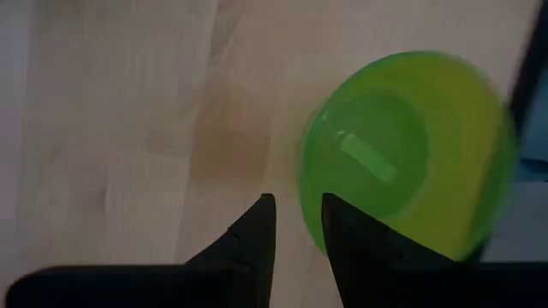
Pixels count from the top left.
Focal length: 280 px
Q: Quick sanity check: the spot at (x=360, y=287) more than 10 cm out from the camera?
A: No.
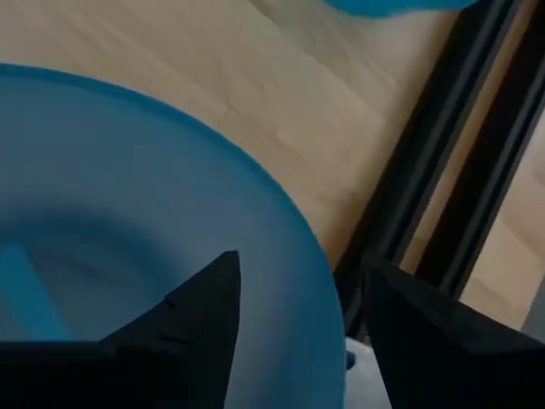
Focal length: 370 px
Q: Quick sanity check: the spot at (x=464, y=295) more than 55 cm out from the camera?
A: No.
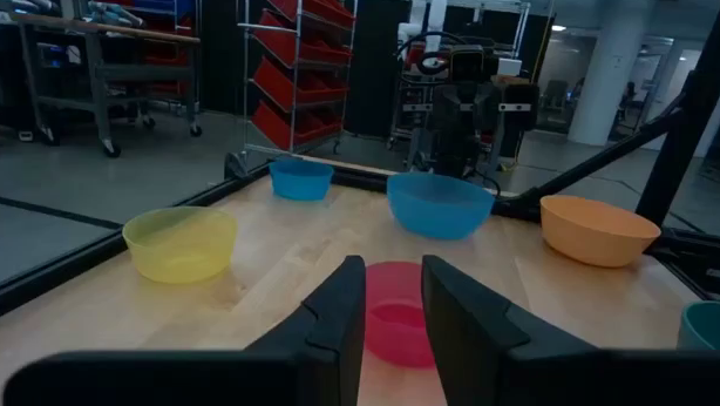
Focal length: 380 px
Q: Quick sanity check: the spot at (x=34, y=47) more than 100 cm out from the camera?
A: Yes.
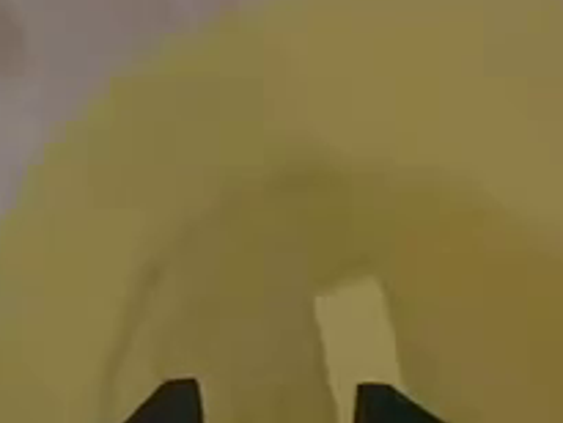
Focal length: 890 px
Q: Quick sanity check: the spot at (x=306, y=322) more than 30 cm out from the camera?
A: No.
